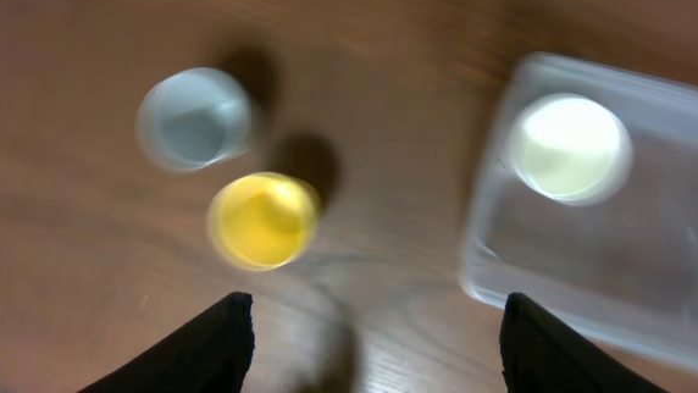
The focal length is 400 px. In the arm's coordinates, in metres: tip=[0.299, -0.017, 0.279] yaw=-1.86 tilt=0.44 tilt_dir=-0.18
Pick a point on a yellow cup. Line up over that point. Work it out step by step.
Yellow cup: pixel (261, 219)
Going straight down, the gripper lands at: (384, 202)
Offset right in the picture ≈ -0.112 m
Offset up in the picture ≈ -0.014 m
Picture right, in the arm's axes = (cos(yaw), sin(yaw)) = (cos(-1.86), sin(-1.86)) = (-0.285, -0.958)
Picture up, in the arm's axes = (-sin(yaw), cos(yaw)) = (0.958, -0.285)
Move = offset right × picture right + offset up × picture up = -0.112 × (-0.285, -0.958) + (-0.014) × (0.958, -0.285) = (0.019, 0.111) m
New position = tip + move = (0.299, -0.017) + (0.019, 0.111) = (0.318, 0.094) m
Distance to move = √(0.019² + 0.111²) = 0.113 m
Lined up before moving (within 0.02 m)? 0.113 ≥ 0.02, so no
